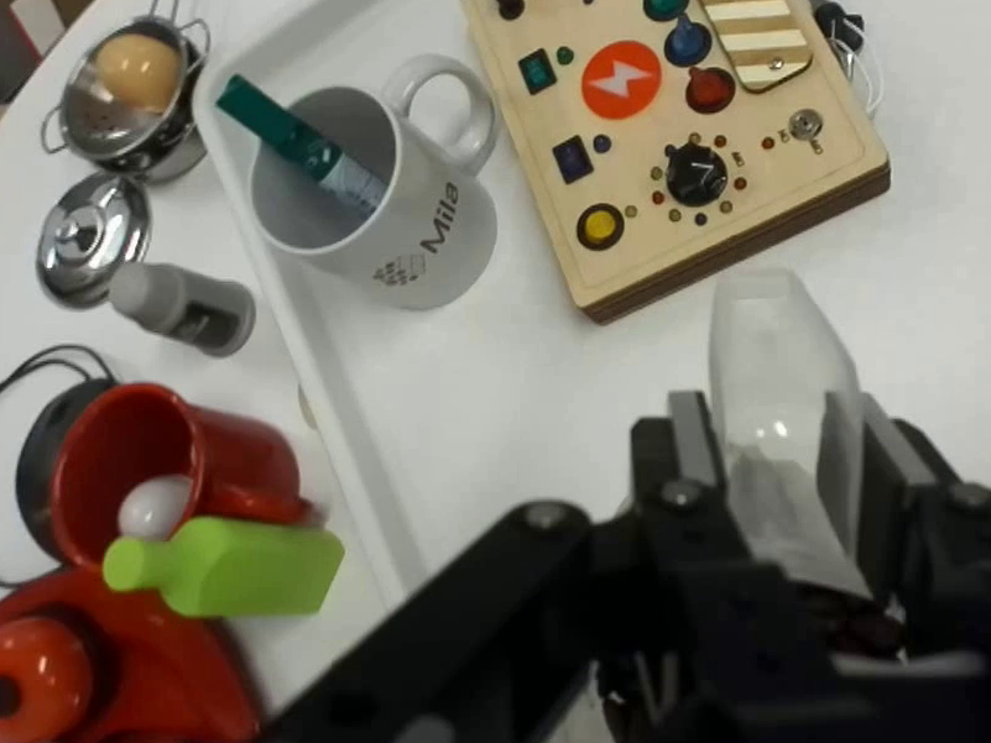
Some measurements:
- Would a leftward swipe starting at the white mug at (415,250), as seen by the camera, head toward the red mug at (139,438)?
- Yes.
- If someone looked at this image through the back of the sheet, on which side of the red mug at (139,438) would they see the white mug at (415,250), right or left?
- Left.
